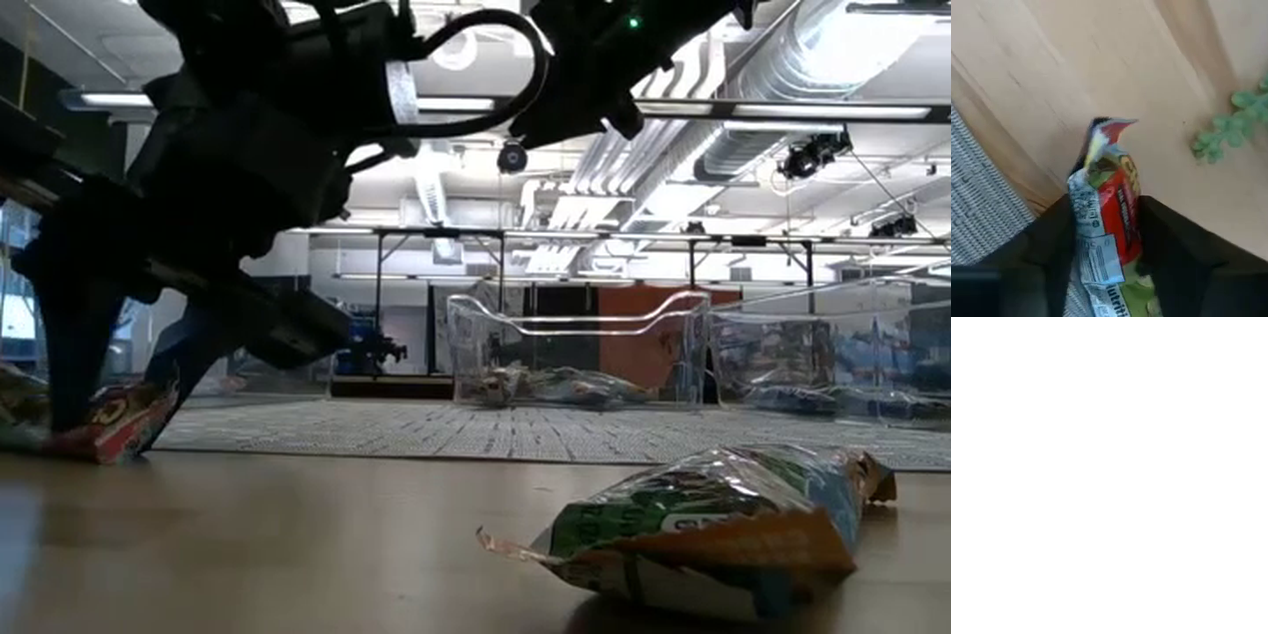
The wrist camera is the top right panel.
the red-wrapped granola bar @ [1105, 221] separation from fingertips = 2.3 centimeters
